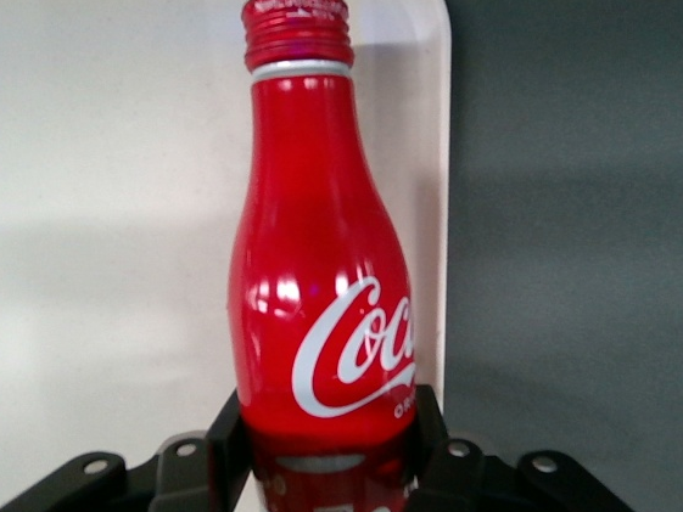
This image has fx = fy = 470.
1. Compare the depth of the tray at pixel x=108, y=198 and the bottle at pixel x=318, y=258; which is closer to the camera?
The bottle, it seems.
2. Please verify whether the lens is less than 52 millimeters from the surface at x=292, y=34.
No.
3. Estimate the camera's range to the surface at x=129, y=275. No need to be exact.
Its depth is about 178 millimeters.
4. How far is the bottle at pixel x=318, y=258 located from the tray at pixel x=108, y=198? No need to be exact.
I get 104 millimeters.
5. In this picture, how far from the camera is the surface at x=225, y=425? No need to be exact.
125 millimeters or so.
6. For this image, determine the depth of the surface at x=68, y=62. No need to be exact.
Somewhere near 164 millimeters.
7. What is the Euclidean distance between the surface at x=201, y=38 and the surface at x=627, y=107? No need to be exact.
About 151 millimeters, straight-line.
8. Between the surface at x=164, y=381 and the surface at x=68, y=62, how far is it? No need to be exact.
Looks like 121 millimeters.
